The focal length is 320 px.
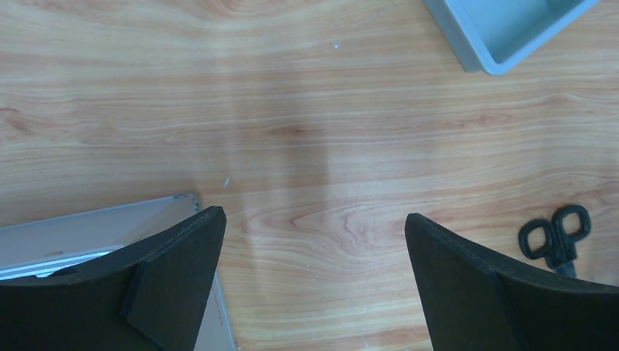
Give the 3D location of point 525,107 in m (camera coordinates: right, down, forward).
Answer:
(0.166, -0.057, 0.246)

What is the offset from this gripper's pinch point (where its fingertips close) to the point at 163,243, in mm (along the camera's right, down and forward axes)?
(-47, 2, -50)

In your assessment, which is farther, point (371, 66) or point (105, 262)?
point (371, 66)

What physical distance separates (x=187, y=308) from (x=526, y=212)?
0.876 ft

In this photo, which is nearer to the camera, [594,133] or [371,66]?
[371,66]

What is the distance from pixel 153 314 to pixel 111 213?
0.159 m

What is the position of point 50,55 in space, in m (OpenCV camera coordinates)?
(-0.176, -0.081, 0.206)

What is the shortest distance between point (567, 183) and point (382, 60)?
0.187 m

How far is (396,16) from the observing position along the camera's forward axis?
0.226 m

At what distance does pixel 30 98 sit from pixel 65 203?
7.4 cm

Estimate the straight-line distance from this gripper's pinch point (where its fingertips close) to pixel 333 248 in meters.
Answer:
0.105

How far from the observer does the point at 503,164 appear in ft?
0.825

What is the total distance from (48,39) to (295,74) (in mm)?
163

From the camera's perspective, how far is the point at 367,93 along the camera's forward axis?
0.232 m

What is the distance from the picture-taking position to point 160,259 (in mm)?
91

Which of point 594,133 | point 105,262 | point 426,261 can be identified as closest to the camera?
point 105,262

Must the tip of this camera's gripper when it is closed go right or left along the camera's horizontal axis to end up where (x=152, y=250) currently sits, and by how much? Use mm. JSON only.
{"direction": "left", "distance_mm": 48}

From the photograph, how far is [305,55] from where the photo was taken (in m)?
0.223

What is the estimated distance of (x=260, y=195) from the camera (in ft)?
0.769

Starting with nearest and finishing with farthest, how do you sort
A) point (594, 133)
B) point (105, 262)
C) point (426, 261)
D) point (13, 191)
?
point (105, 262), point (426, 261), point (13, 191), point (594, 133)

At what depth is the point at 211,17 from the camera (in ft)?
0.699

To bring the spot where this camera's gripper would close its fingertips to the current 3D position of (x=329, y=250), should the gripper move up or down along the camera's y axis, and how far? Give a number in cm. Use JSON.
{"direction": "down", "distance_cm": 3.7}

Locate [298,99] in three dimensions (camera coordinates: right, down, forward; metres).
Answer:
(-0.012, -0.057, 0.227)

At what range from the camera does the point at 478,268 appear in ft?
0.275

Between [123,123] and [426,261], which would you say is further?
[123,123]

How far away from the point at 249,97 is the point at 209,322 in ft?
0.528

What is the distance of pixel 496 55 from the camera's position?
231 mm
